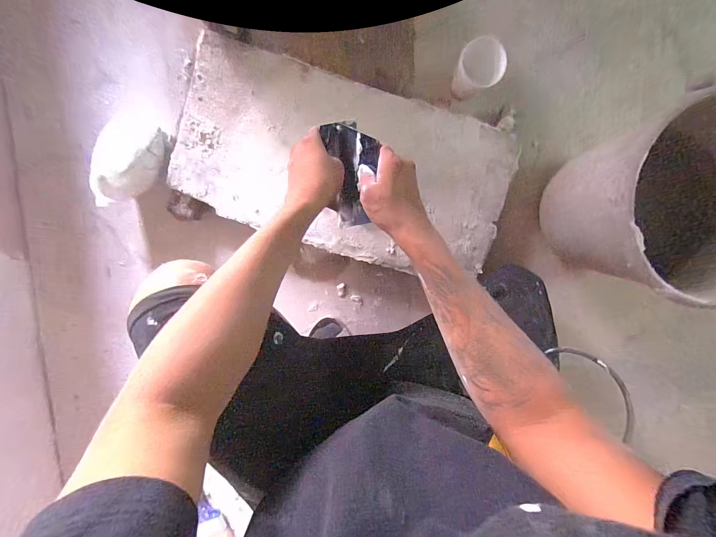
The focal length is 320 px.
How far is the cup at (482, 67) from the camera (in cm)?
57.3
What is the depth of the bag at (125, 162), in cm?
56.2
